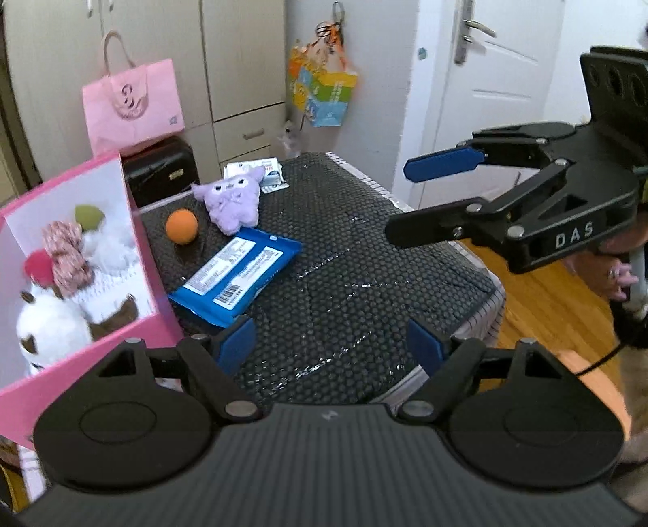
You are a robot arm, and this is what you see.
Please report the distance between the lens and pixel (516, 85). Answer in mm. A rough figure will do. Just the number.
888
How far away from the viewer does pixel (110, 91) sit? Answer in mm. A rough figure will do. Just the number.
646
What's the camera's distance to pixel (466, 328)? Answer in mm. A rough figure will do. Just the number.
274
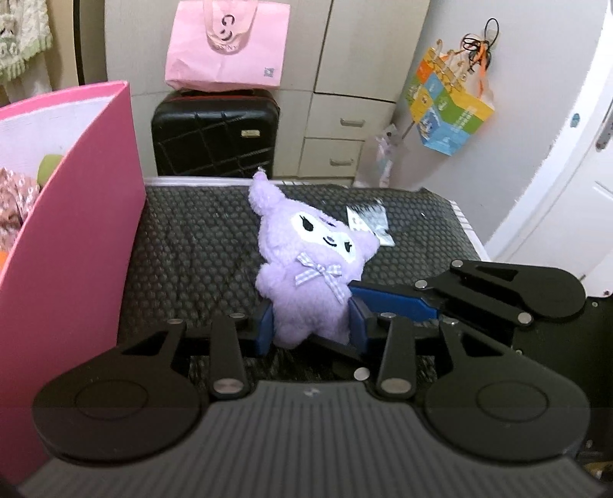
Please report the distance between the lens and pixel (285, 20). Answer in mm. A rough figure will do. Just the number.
602
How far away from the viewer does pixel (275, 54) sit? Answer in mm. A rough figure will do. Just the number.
641
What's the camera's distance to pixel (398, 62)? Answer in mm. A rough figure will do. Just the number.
857
